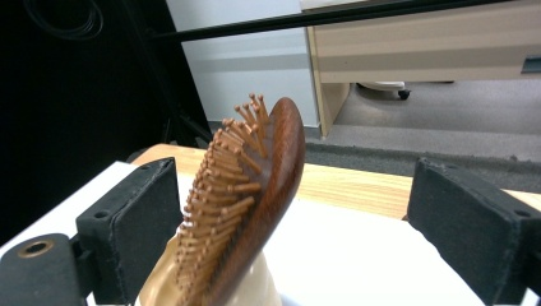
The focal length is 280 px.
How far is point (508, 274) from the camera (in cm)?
6.3
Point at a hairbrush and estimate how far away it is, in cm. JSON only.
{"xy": [246, 180], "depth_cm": 10.6}
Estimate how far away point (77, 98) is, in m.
1.24
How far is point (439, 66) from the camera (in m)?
1.14
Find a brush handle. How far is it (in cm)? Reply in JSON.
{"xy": [287, 143], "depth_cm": 11.2}
